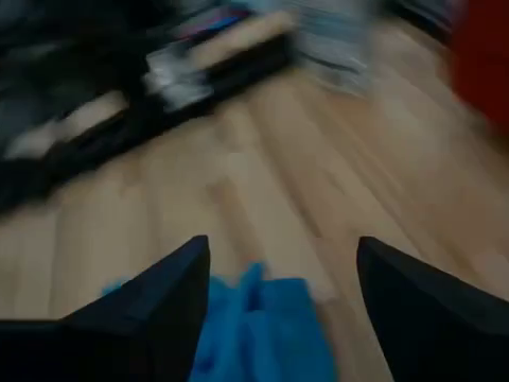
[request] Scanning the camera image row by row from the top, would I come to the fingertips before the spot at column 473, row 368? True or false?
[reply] true
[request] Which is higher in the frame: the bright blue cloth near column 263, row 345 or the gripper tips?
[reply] the gripper tips
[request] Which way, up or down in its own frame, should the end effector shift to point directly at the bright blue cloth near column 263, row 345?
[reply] down
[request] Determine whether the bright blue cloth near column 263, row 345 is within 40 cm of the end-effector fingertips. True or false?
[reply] true
